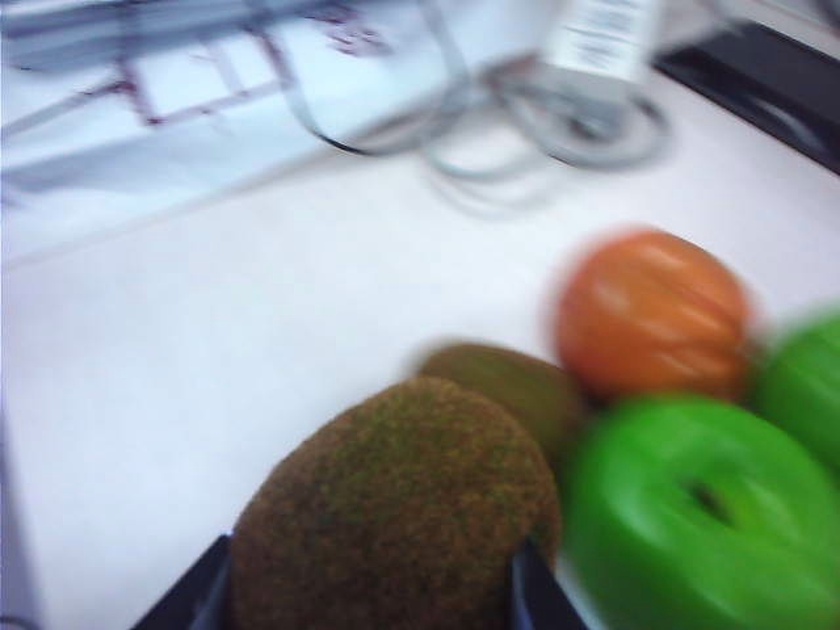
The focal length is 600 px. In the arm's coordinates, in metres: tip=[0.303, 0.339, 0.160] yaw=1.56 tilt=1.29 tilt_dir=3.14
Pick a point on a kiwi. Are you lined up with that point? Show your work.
Kiwi: pixel (391, 524)
Where the gripper would land if it went straight down: (371, 545)
Gap right in the picture ≈ 0.004 m
Gap up in the picture ≈ 0.001 m
Picture right, in the arm's axes = (cos(yaw), sin(yaw)) = (cos(1.56), sin(1.56)) = (0.011, 1.000)
Picture up, in the arm's axes = (-sin(yaw), cos(yaw)) = (-1.000, 0.011)
Move = gap right × picture right + gap up × picture up = 0.004 × (0.011, 1.000) + 0.001 × (-1.000, 0.011) = (-0.001, 0.004) m
Target = tip + move = (0.303, 0.339) + (-0.001, 0.004) = (0.302, 0.343) m
Distance to move = √((-0.001)² + 0.004²) = 0.004 m
Lined up (within 0.02 m)? 0.004 < 0.02, so yes
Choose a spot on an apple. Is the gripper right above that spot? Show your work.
Apple: pixel (704, 517)
Where the gripper would land if it went straight down: (371, 545)
Gap right in the picture ≈ 0.080 m
Gap up in the picture ≈ 0.032 m
Picture right, in the arm's axes = (cos(yaw), sin(yaw)) = (cos(1.56), sin(1.56)) = (0.011, 1.000)
Picture up, in the arm's axes = (-sin(yaw), cos(yaw)) = (-1.000, 0.011)
Move = gap right × picture right + gap up × picture up = 0.080 × (0.011, 1.000) + 0.032 × (-1.000, 0.011) = (-0.031, 0.080) m
Target = tip + move = (0.303, 0.339) + (-0.031, 0.080) = (0.272, 0.419) m
Distance to move = √((-0.031)² + 0.080²) = 0.086 m
Lined up (within 0.02 m)? 0.086 ≥ 0.02, so no
